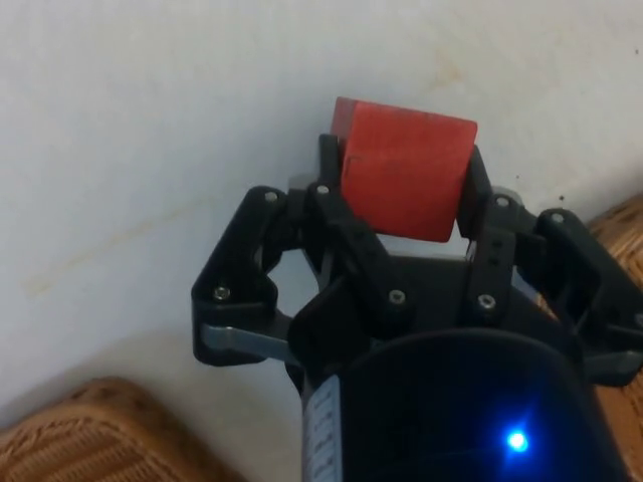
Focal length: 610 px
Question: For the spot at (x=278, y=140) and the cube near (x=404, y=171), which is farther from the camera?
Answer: spot at (x=278, y=140)

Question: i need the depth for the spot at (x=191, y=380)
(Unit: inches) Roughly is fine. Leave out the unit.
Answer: 17

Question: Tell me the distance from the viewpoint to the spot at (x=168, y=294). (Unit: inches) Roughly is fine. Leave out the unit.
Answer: 16

